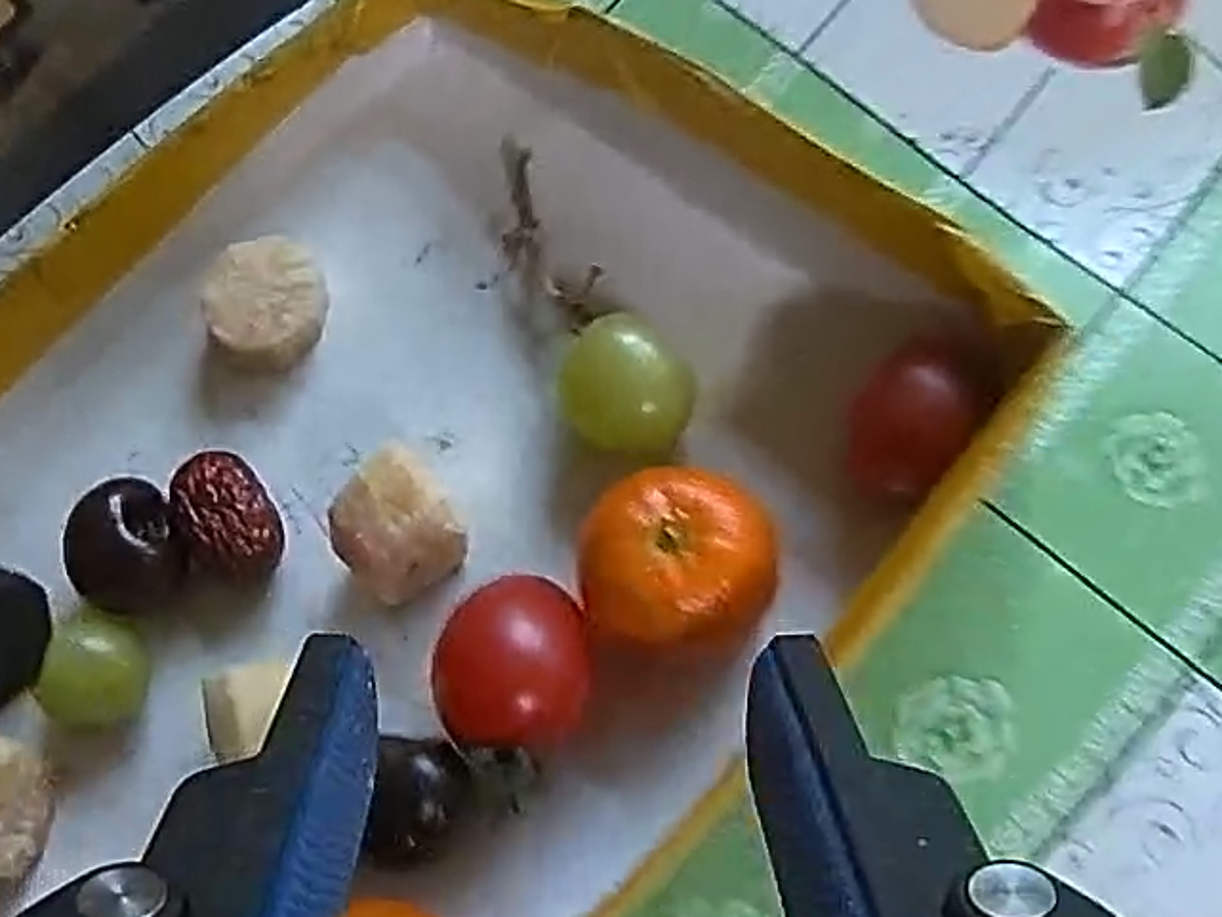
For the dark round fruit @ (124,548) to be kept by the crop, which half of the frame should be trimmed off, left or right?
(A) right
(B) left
(A)
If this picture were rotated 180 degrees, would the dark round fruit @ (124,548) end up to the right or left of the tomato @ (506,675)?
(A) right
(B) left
(A)
